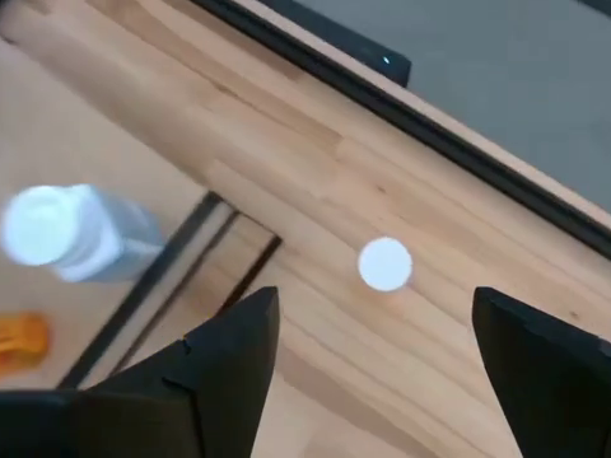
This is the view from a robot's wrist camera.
Operator: Would `dist(the round white cap near [386, 260]) < dist(the white bottle near [74, 229])` evaluate to true, with dist measured from the camera?
A. no
B. yes
Robot: A
Operator: Relative to the white bottle near [74, 229], is steering to the left a move away from or toward it?
A. away from
B. toward
Robot: B
Operator: With +z pointing forward from the camera, does the round white cap near [386, 260] have the lesser z coordinate compared with the white bottle near [74, 229]?
A. no
B. yes
Robot: A
Operator: For a grab at the centre of this view, which way would the grab be too far relative to the white bottle near [74, 229], left or right?
A. left
B. right
Robot: B
